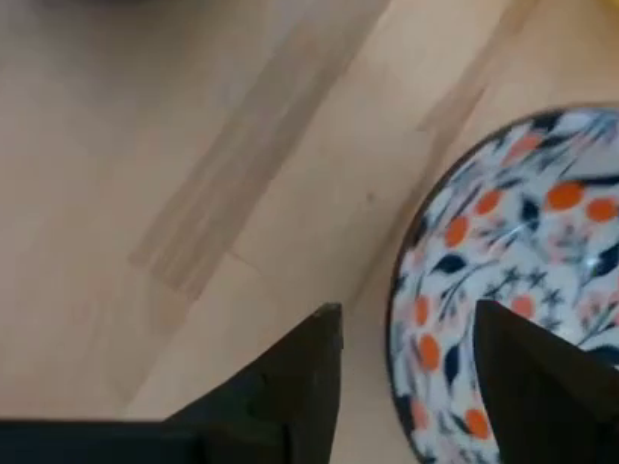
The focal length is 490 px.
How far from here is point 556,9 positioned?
0.181 metres

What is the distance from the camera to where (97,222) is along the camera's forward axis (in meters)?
0.171

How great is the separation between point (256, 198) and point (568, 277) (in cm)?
11.2

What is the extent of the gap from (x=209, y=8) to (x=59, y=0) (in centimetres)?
4.9

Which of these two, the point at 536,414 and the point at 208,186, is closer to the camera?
the point at 536,414

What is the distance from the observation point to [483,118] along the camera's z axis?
0.583 feet

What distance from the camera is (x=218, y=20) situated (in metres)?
0.175

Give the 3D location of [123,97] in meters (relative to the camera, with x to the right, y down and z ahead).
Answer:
(-0.062, -0.046, 0.172)

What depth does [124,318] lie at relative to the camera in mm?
170

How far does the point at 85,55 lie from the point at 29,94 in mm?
22

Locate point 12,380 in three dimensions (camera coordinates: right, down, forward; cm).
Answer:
(-9.6, 4.8, 16.8)

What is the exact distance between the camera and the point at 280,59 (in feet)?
0.575

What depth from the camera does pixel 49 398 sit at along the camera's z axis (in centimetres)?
16.8

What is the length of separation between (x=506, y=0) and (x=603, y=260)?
0.104 metres

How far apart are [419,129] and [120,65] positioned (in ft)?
0.348

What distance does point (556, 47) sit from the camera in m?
0.180

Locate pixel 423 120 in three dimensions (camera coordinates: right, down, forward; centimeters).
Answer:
(4.2, -4.1, 17.7)

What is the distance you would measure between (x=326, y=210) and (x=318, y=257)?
0.66 inches

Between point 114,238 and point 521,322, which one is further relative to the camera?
point 114,238

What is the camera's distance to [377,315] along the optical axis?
174 millimetres

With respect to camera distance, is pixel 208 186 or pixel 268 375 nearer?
pixel 268 375
